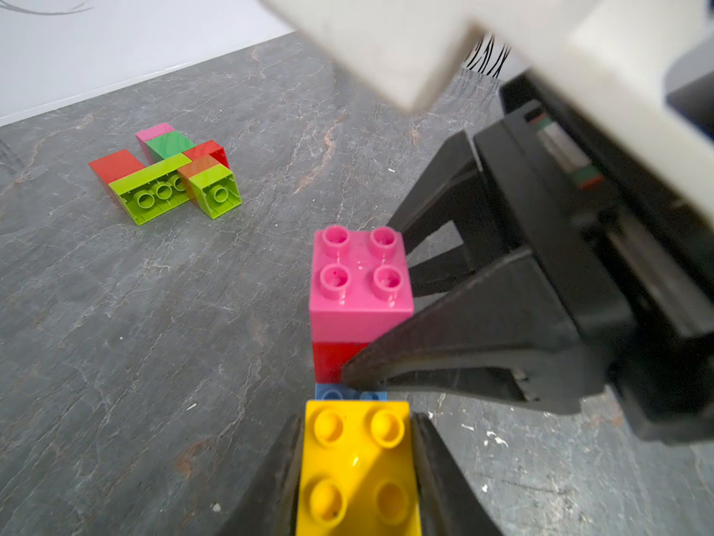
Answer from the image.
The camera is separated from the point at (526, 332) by 6 cm.
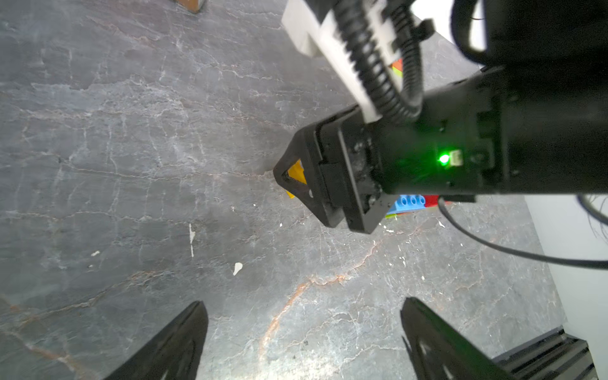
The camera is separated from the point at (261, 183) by 22 cm.
